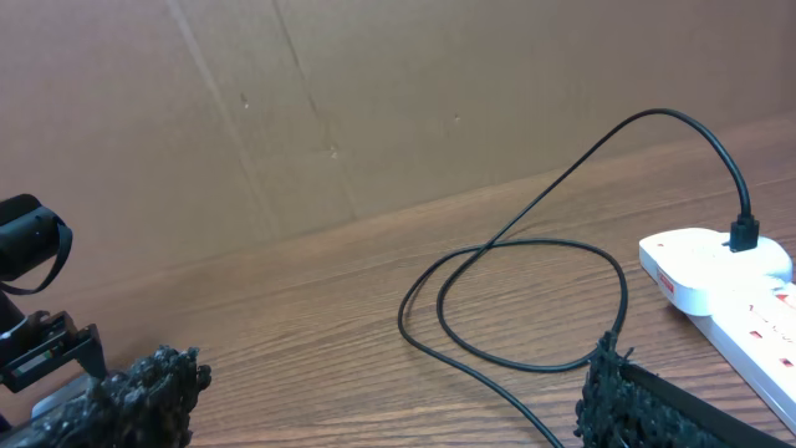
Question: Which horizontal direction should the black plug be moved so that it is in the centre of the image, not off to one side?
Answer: Left.

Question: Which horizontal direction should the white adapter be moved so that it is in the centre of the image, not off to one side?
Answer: Left.

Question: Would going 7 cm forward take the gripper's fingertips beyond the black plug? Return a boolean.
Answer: False

